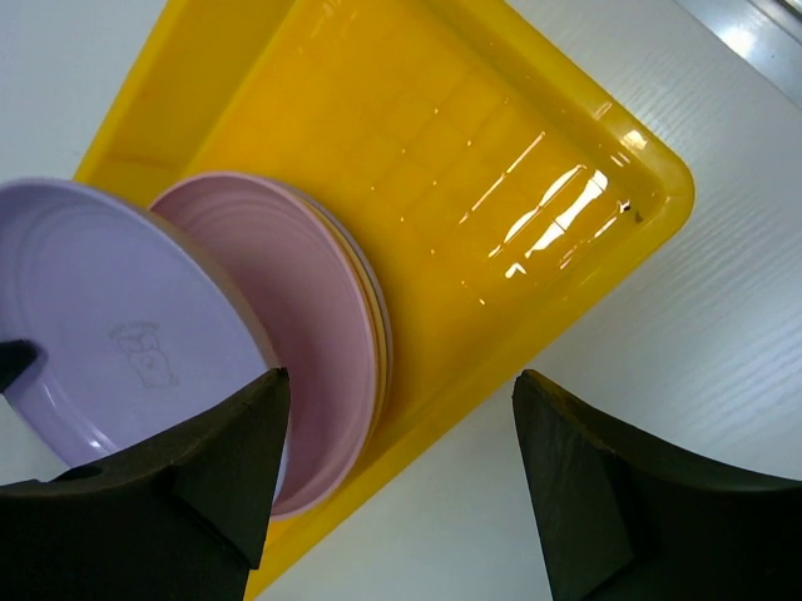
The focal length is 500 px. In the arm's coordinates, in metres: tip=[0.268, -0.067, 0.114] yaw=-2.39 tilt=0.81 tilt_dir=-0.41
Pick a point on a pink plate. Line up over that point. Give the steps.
Pink plate: pixel (313, 313)
Spot straight below the gripper: (492, 317)
Gap right in the image: about -0.090 m
Gap up in the image: about 0.002 m
Image right, in the arm's axes = (cos(yaw), sin(yaw)) = (cos(-2.39), sin(-2.39)) = (-0.731, -0.683)
Image up, in the arm's axes = (-sin(yaw), cos(yaw)) = (0.683, -0.731)
Move = gap right * image right + gap up * image up = -0.090 * (-0.731, -0.683) + 0.002 * (0.683, -0.731) = (0.067, 0.060) m
New position = tip + move = (0.268, -0.067) + (0.067, 0.060) = (0.335, -0.007) m
Length of the move = sqrt(0.067^2 + 0.060^2) = 0.090 m
Lined up before the move (within 0.02 m)? 0.090 >= 0.02, so no
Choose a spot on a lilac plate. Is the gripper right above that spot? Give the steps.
Lilac plate: pixel (112, 338)
Spot straight below the gripper: (492, 317)
Gap right in the image: about -0.187 m
Gap up in the image: about -0.010 m
Image right, in the arm's axes = (cos(yaw), sin(yaw)) = (cos(-2.39), sin(-2.39)) = (-0.731, -0.683)
Image up, in the arm's axes = (-sin(yaw), cos(yaw)) = (0.683, -0.731)
Move = gap right * image right + gap up * image up = -0.187 * (-0.731, -0.683) + (-0.010) * (0.683, -0.731) = (0.130, 0.135) m
New position = tip + move = (0.268, -0.067) + (0.130, 0.135) = (0.398, 0.068) m
Length of the move = sqrt(0.130^2 + 0.135^2) = 0.187 m
Lined up (within 0.02 m)? 0.187 >= 0.02, so no
